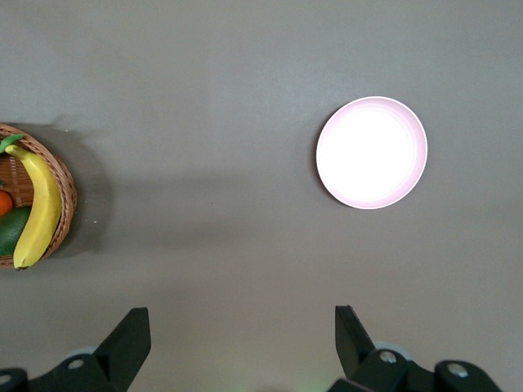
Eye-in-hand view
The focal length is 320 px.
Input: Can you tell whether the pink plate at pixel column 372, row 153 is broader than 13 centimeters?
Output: yes
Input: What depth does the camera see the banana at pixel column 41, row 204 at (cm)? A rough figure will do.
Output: around 51 centimeters
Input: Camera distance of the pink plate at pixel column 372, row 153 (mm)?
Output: around 574 millimeters
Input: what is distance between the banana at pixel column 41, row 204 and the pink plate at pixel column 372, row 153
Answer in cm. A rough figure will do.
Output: around 57 centimeters
